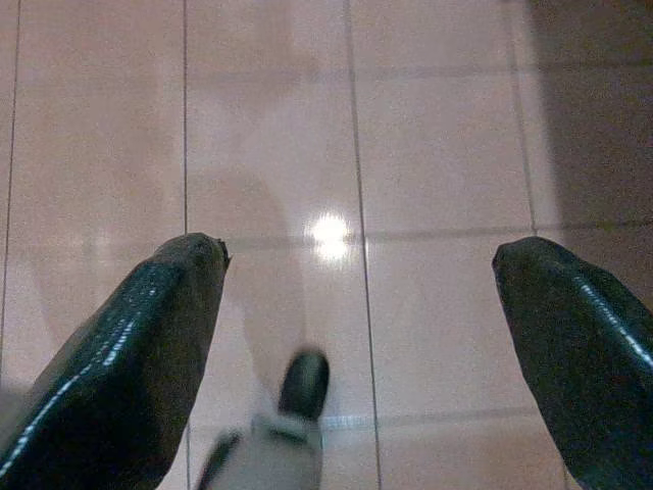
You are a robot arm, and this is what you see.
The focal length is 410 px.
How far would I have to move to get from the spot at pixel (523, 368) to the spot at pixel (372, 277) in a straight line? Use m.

About 0.581 metres.

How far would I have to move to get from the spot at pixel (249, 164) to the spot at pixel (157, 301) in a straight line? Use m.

About 0.657 metres.

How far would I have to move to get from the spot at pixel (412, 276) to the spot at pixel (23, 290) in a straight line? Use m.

About 0.619 metres.

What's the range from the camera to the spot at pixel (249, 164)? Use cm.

Estimated at 69.9 centimetres.

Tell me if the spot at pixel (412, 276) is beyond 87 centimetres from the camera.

nope

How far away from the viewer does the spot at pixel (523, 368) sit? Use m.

Somewhere near 0.090 metres.

